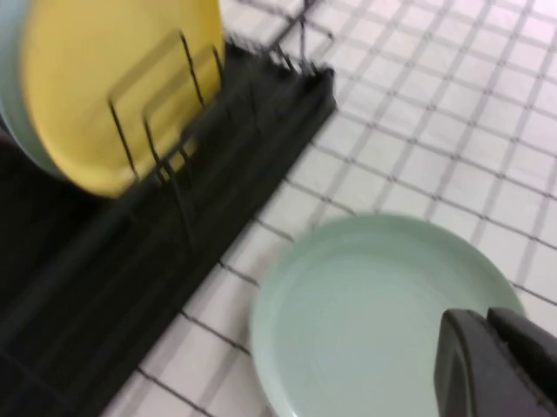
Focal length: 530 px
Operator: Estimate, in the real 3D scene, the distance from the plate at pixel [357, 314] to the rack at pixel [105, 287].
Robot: about 18.2 cm
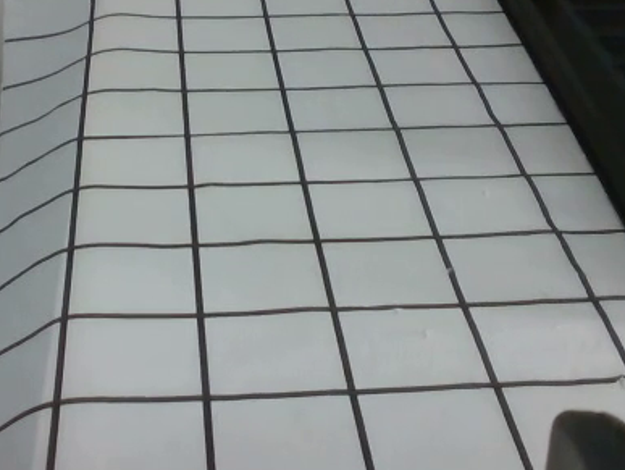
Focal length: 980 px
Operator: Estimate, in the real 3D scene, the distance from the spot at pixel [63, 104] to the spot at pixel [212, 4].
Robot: about 10.7 cm
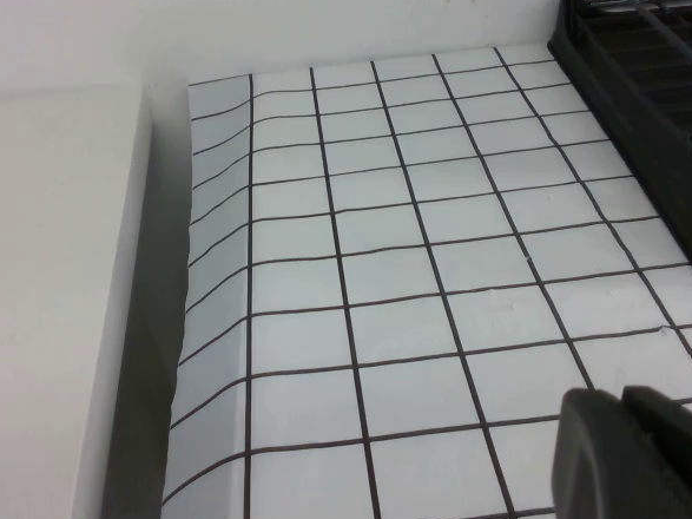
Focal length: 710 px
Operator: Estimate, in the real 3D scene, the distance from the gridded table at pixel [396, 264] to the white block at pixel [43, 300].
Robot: about 16.6 cm
